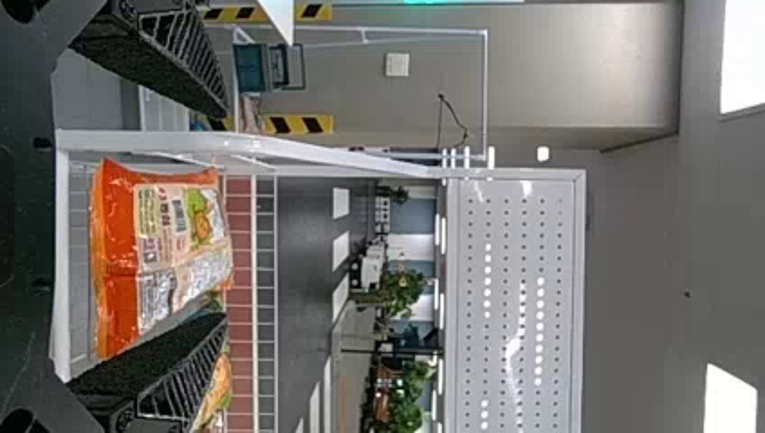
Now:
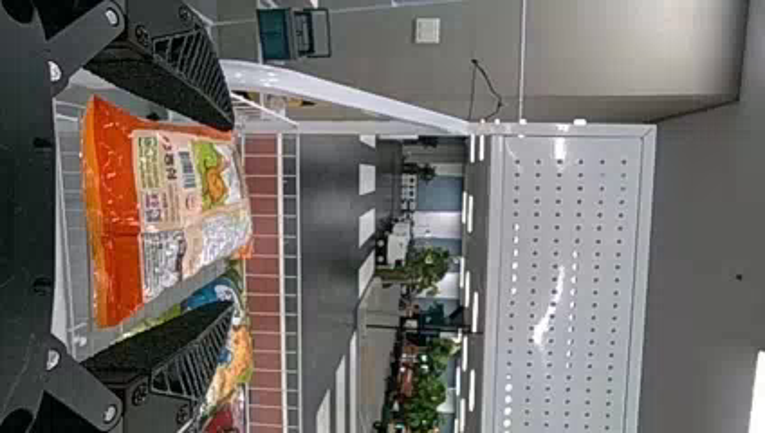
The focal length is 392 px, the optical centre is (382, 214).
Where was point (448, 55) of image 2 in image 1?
[416, 88]
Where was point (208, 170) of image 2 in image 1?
[196, 214]
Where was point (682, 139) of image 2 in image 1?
[633, 167]
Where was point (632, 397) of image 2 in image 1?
[575, 408]
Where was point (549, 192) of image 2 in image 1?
[498, 227]
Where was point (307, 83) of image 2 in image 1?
[287, 148]
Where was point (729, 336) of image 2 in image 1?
[682, 350]
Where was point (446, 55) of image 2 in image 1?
[414, 87]
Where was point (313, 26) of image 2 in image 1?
[287, 60]
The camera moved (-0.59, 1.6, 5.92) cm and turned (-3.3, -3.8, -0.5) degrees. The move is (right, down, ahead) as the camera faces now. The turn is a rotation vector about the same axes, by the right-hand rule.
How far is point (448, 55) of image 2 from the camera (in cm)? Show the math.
In image 1: (416, 88)
Lens distortion: small
Without the rotation = (416, 88) rotated by (3.3, 3.8, 0.5) degrees = (445, 62)
Shift in y = 62 − 55 = 7 px, too small to triangulate
Estimated depth ≈ 206.4 cm
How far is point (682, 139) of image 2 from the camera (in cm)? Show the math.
In image 1: (633, 167)
Lens distortion: small
Without the rotation = (633, 167) rotated by (3.3, 3.8, 0.5) degrees = (674, 144)
Shift in x = 674 − 682 = -8 px, too small to triangulate
Estimated depth ≈ 229.3 cm
